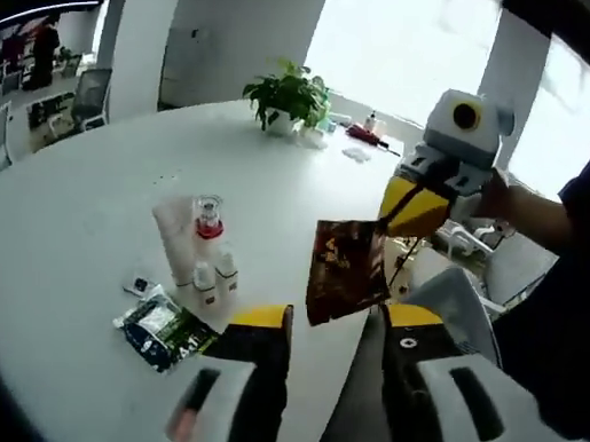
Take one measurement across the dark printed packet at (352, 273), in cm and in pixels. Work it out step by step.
Actual size ≈ 4.0 cm
Endpoints: (309, 273), (384, 273)
Apparent size = 384 − 309 = 75 px
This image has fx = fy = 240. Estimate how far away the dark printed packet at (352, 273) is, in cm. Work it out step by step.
Depth = focal length × actual size ÷ apparent size = 240 × 4.0 ÷ 75 = 12.8 cm
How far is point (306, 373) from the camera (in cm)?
27.9
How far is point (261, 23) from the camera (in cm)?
219.9
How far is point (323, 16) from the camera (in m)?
2.067
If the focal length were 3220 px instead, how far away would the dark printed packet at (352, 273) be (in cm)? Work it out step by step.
Depth = focal length × actual size ÷ apparent size = 3220 × 4.0 ÷ 75 = 171.7 cm
